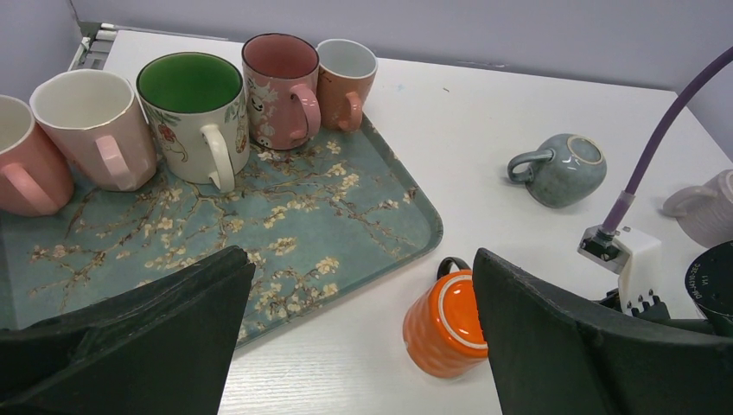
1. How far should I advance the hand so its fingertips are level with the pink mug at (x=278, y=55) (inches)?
13.5in more.
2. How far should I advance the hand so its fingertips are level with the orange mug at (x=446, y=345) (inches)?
1.4in more.
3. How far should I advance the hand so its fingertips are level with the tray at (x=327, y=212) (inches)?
8.2in more.
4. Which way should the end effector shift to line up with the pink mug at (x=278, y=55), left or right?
For the pink mug at (x=278, y=55), it's left.
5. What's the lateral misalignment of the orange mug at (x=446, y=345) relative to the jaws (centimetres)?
My estimate is 7.0cm to the right.
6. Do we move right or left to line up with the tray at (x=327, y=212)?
Should be left.
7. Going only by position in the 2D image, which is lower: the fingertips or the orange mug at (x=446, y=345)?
In the 2D image, the orange mug at (x=446, y=345) appears lower than the fingertips.
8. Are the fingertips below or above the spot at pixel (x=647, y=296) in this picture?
The fingertips appear above the spot at pixel (x=647, y=296) in the picture.
